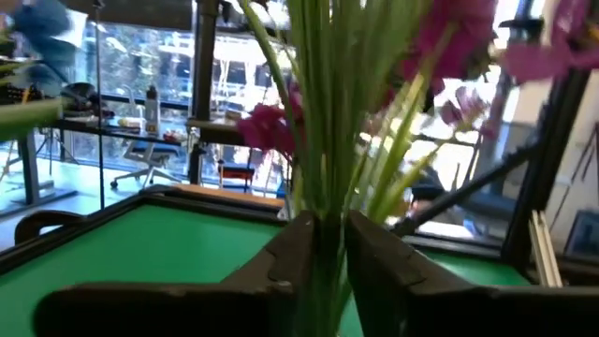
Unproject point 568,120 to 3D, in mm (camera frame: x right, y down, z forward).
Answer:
(437, -84, 491)

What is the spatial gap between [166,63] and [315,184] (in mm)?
3746

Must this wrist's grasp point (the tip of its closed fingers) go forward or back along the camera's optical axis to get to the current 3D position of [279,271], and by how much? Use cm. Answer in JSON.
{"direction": "back", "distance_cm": 4.7}

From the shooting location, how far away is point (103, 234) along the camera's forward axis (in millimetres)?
480

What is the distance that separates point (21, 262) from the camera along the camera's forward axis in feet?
1.246

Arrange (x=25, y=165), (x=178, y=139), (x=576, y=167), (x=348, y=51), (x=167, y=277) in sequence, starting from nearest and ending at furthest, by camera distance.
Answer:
(x=348, y=51) → (x=167, y=277) → (x=178, y=139) → (x=25, y=165) → (x=576, y=167)

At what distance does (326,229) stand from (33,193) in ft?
10.776

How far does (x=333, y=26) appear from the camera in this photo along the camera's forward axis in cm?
10.4

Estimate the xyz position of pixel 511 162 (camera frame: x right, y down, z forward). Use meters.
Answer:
(0.365, -0.016, 0.524)

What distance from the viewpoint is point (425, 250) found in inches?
22.64

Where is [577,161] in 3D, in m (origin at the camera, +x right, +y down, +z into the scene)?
(2.642, -0.099, 2.882)

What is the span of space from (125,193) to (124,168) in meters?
0.417

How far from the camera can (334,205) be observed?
115 millimetres

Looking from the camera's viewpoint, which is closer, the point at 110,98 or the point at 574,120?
the point at 574,120

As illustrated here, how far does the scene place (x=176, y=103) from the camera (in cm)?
341.2

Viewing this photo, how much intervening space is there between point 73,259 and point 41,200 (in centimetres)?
288.7

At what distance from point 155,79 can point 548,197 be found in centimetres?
367.0

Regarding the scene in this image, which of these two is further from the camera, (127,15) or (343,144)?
(127,15)

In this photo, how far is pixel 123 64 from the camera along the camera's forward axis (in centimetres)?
333.6

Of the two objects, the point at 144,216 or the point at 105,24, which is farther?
the point at 105,24

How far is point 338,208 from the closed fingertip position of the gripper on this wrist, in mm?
8

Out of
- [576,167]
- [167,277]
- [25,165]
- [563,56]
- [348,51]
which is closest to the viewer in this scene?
[348,51]

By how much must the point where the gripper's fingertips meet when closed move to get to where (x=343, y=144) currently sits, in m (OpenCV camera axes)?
(0.005, -0.029, 0.004)

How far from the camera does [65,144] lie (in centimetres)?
343.8

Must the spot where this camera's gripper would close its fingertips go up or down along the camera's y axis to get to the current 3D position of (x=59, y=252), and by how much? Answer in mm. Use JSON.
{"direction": "down", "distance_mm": 94}

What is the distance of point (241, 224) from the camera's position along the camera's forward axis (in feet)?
1.928
